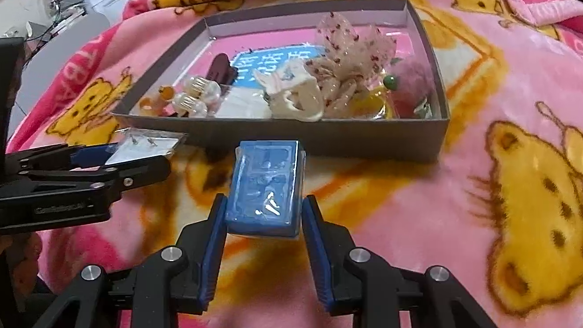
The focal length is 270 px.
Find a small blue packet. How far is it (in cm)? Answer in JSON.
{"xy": [265, 185], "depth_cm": 11.1}
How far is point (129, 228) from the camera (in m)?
0.192
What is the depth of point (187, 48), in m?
0.364
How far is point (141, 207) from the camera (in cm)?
20.5
